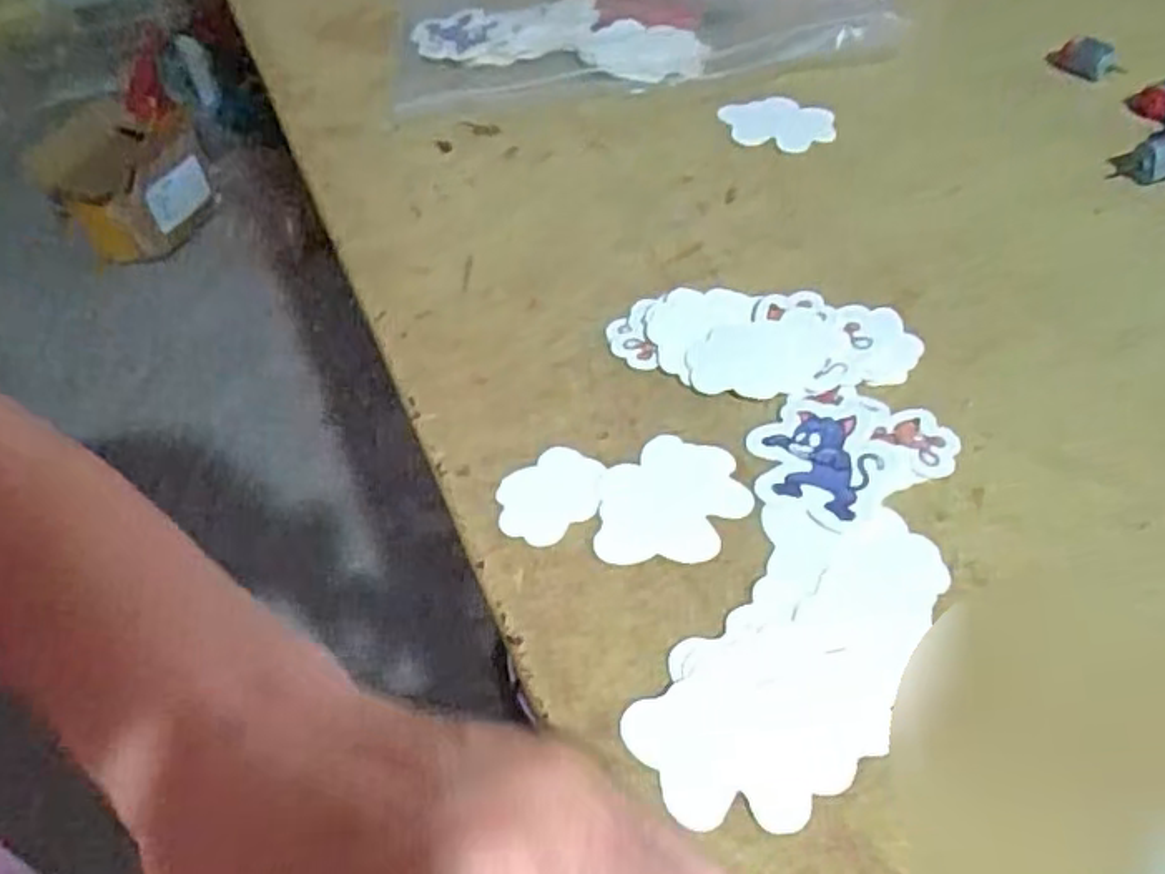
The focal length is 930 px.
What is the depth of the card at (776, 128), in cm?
50.6
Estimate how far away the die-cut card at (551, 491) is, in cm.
34.5
